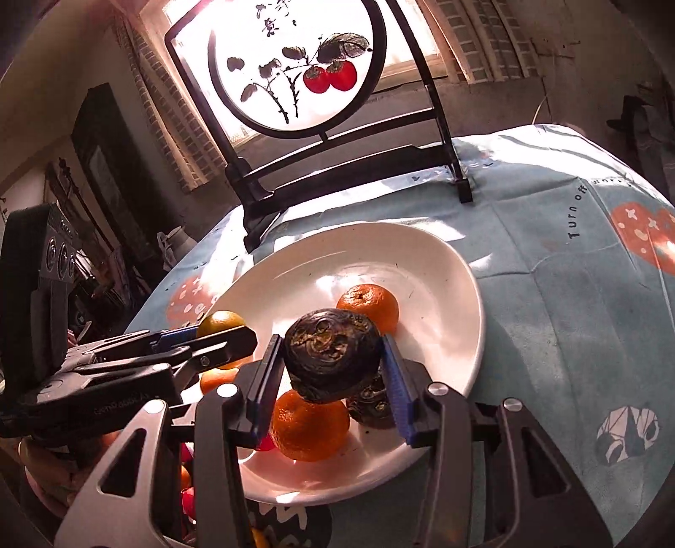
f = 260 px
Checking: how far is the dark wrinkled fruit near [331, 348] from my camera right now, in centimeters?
The depth is 10.5 centimeters.
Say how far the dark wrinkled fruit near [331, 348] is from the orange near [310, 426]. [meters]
Close to 0.046 meters.
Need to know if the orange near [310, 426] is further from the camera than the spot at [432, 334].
No.
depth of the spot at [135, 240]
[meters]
Estimated at 1.358 meters.
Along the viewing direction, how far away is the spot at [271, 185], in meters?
Roughly 1.074 meters from the viewpoint.
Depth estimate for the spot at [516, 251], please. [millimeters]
The spot at [516, 251] sits about 182 millimeters away.
